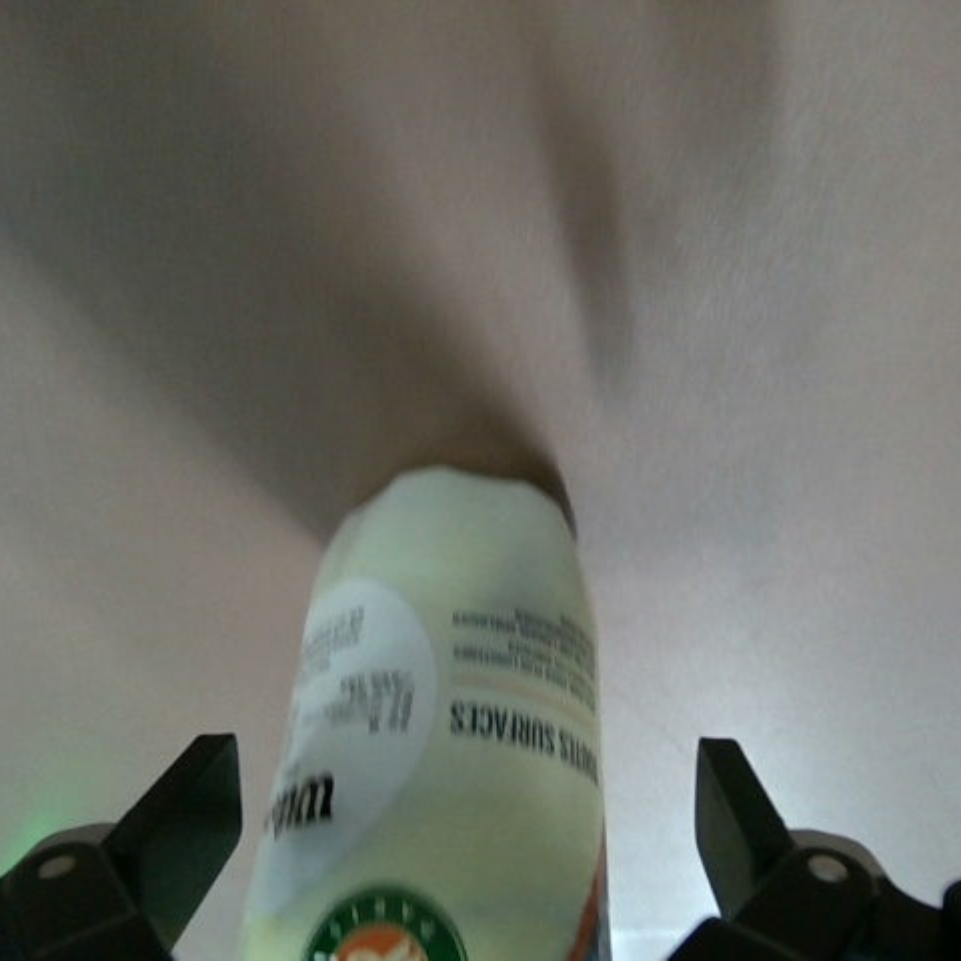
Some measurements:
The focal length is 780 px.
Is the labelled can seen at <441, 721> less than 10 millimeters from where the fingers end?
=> no
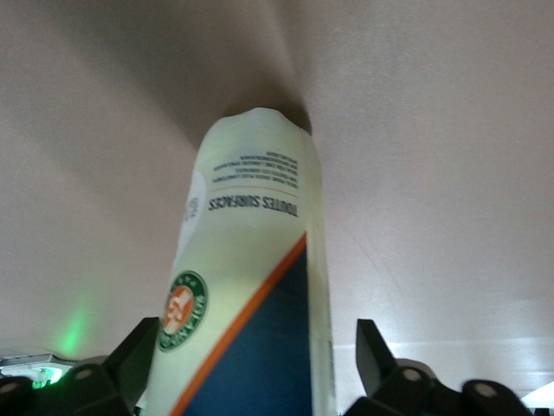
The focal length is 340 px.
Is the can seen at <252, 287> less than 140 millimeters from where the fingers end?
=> yes
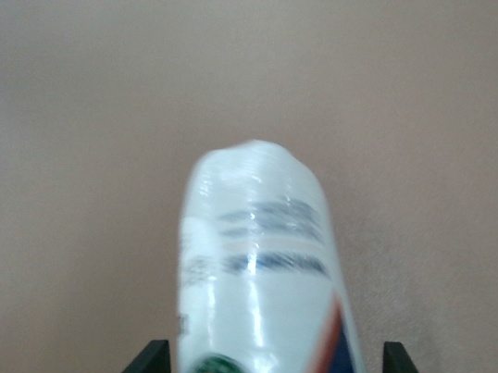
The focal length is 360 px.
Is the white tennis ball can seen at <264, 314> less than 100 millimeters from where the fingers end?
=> yes
